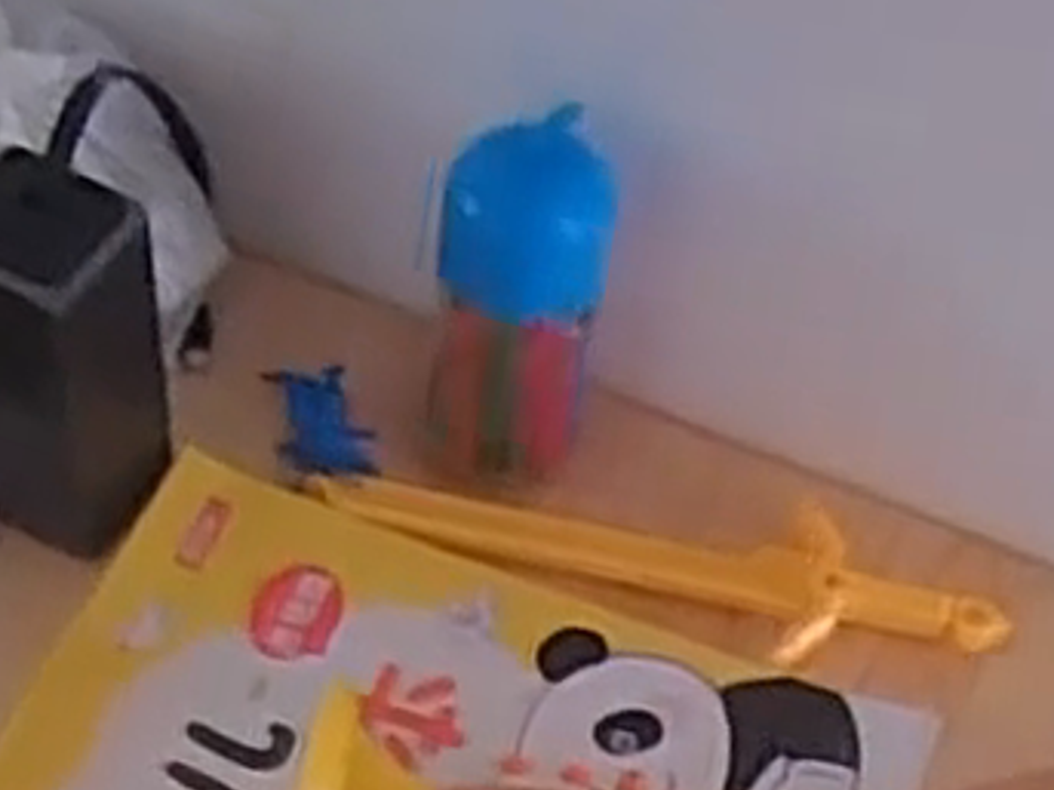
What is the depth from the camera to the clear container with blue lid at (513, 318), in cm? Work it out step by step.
Opposite edges: (535, 116), (501, 488)
True span parallel to the image plane ≈ 11.5 cm
Span in pixels = √((535 − 501)² + (488 − 116)²) = 374 px
Focal length ≈ 2180 px
Depth = focal length × true span ÷ span in pixels = 2180 × 11.5 ÷ 374 = 67.0 cm
